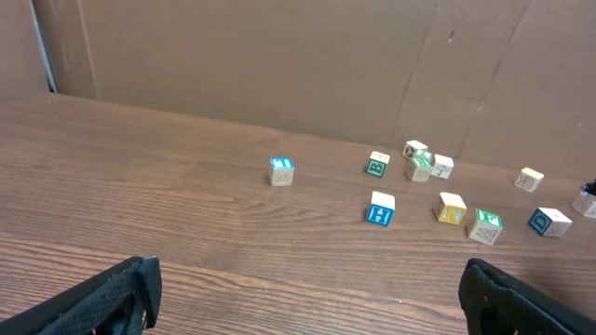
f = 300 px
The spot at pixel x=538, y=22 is 26.7 cm above the tabletop.
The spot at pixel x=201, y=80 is 6.5 cm above the tabletop.
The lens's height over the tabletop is 24.4 cm.
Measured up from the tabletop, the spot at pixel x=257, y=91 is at 6.2 cm.
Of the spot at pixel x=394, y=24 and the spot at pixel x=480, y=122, the spot at pixel x=394, y=24 is higher.
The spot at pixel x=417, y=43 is 20.4 cm above the tabletop.
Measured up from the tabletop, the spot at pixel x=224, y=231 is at 0.0 cm.
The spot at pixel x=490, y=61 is 19.5 cm above the tabletop.
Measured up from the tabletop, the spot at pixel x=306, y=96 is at 7.1 cm.
